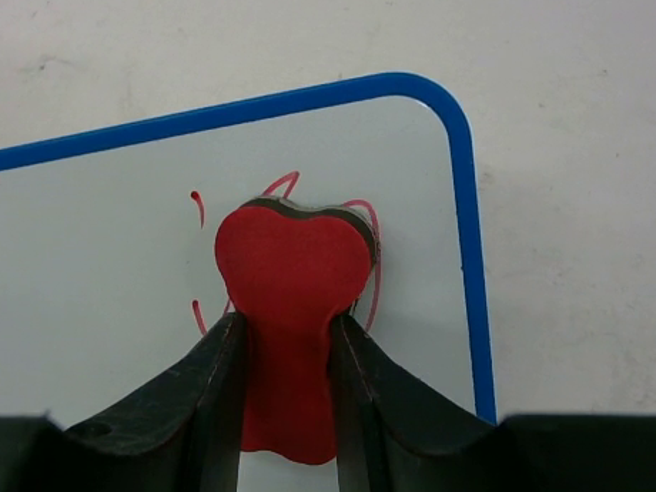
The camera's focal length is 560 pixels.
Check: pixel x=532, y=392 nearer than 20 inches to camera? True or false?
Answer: True.
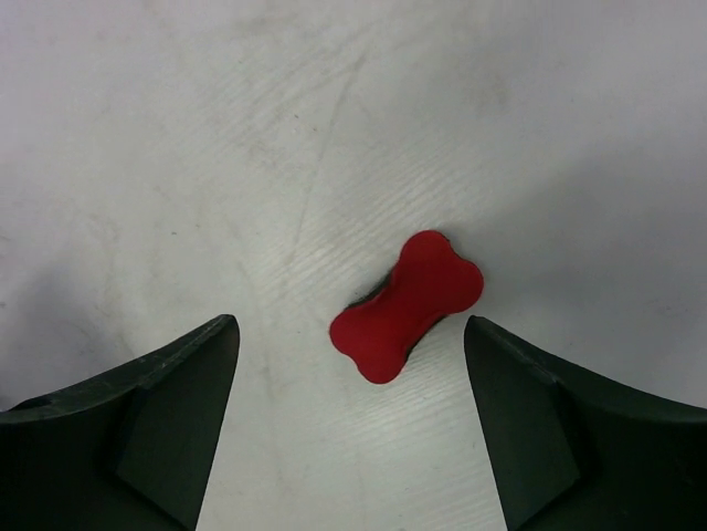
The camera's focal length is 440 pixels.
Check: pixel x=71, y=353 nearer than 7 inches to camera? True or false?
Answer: False.
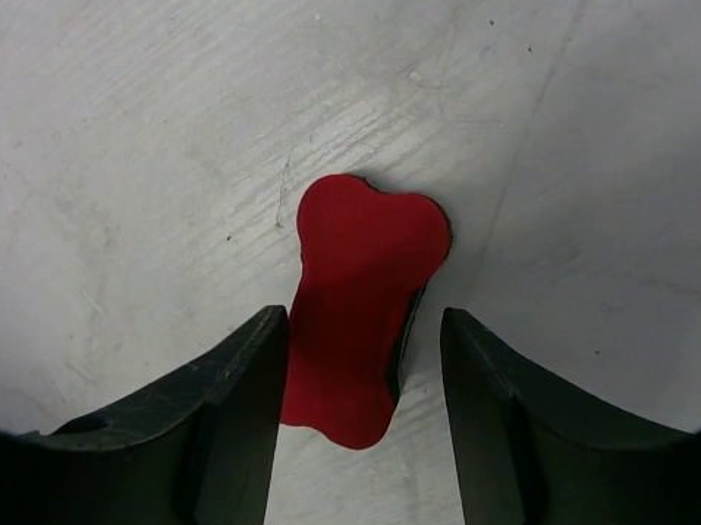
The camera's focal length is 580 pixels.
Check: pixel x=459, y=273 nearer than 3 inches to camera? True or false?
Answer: False.
